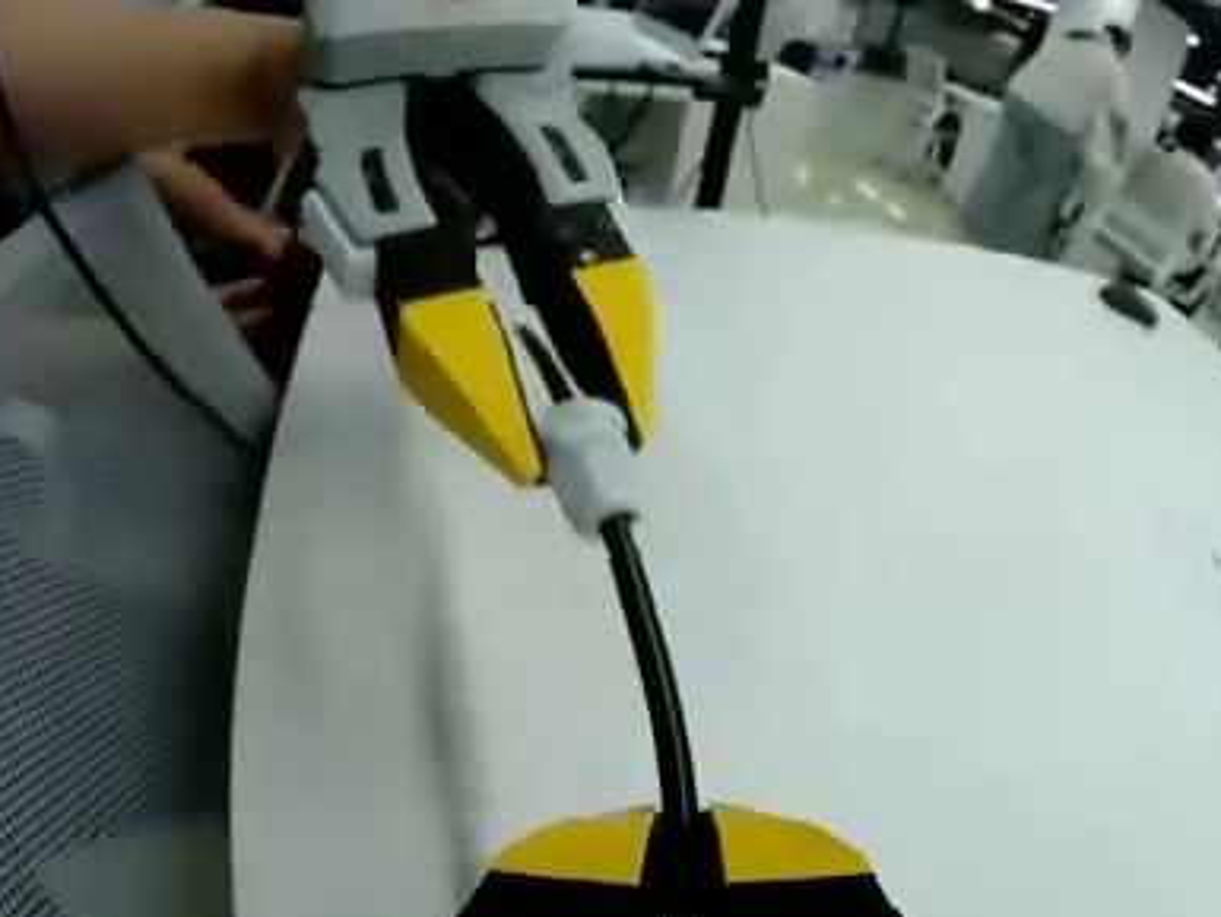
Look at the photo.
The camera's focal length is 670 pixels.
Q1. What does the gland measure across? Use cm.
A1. 1.9 centimeters.

